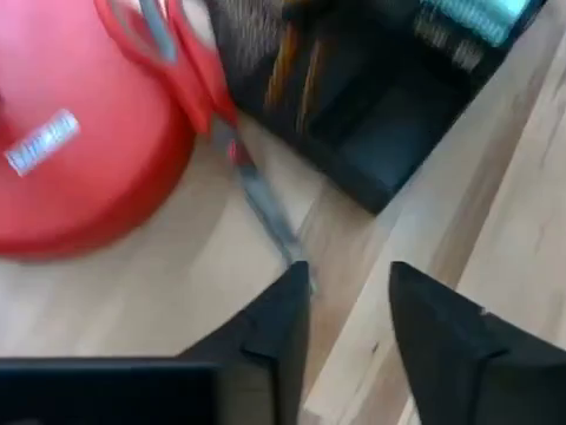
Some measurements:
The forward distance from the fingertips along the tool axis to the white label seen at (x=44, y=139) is 0.078 meters.
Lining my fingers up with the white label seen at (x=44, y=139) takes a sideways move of 0.138 meters left.
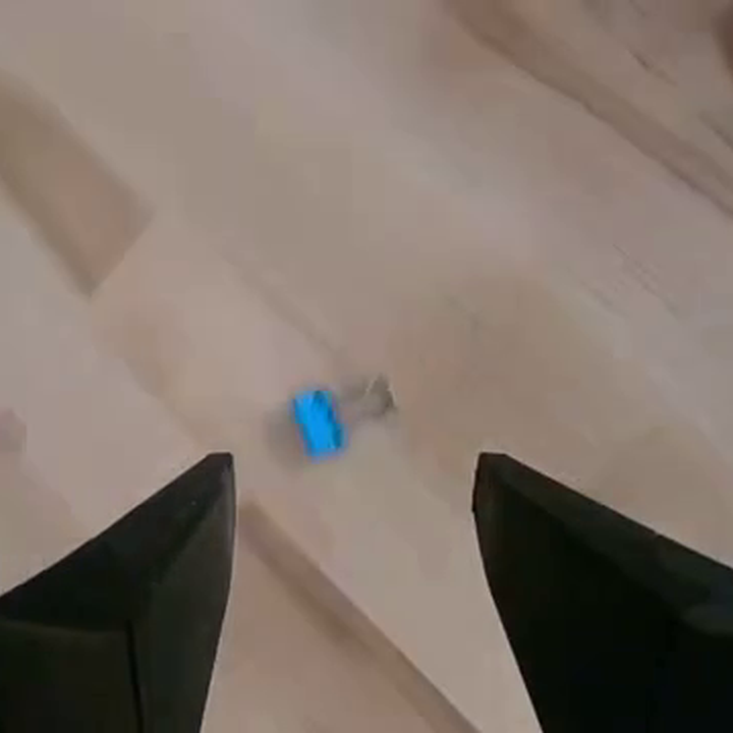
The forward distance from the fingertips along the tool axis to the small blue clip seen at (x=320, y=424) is 0.054 meters.
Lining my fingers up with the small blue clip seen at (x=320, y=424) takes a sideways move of 0.005 meters left.
